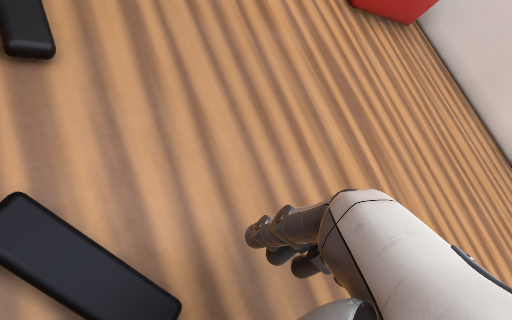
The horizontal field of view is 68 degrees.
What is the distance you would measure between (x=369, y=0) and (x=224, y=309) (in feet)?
1.886

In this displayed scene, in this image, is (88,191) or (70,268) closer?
(70,268)

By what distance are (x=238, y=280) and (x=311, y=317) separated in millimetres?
165

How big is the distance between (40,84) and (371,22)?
587 millimetres

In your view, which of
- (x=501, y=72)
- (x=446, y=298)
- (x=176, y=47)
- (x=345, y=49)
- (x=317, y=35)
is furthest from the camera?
(x=501, y=72)

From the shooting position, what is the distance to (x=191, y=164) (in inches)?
11.07

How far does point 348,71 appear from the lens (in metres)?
0.521

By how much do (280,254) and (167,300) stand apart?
6.7cm

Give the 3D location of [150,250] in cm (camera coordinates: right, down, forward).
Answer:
(-6.4, 5.4, 23.0)

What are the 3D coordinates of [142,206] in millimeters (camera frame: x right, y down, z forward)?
(-72, 29, 241)

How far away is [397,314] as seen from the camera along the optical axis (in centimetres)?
8.2

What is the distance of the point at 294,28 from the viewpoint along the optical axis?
48.7cm

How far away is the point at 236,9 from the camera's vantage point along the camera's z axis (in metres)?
0.425

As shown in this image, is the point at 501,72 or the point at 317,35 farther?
the point at 501,72

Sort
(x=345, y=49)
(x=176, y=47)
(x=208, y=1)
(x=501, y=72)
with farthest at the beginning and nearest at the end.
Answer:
(x=501, y=72) > (x=345, y=49) > (x=208, y=1) > (x=176, y=47)

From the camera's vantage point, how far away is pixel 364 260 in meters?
0.103

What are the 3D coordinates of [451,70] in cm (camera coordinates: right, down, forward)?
(41.2, -18.9, 80.7)

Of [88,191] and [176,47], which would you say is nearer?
[88,191]

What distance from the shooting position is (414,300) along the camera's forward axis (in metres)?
0.082

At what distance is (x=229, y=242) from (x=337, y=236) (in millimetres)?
158

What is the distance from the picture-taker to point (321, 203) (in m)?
0.156

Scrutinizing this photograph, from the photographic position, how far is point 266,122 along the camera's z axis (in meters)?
0.359

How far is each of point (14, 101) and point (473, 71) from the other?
0.817m
